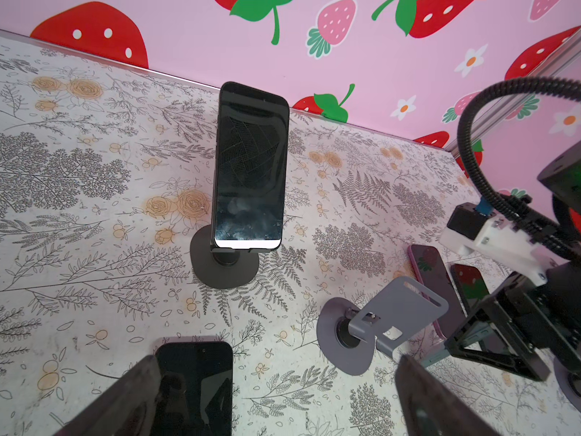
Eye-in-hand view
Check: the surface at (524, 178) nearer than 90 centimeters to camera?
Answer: yes
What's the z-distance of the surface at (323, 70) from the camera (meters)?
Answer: Close to 0.481 meters.
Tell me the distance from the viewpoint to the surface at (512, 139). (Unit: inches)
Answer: I'd estimate 24.8 inches.
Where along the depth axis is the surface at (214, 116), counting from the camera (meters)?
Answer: Roughly 0.399 meters.
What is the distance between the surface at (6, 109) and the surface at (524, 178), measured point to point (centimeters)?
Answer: Approximately 95.1 centimeters.
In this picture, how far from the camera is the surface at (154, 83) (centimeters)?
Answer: The surface at (154, 83) sits about 38.1 centimeters away.
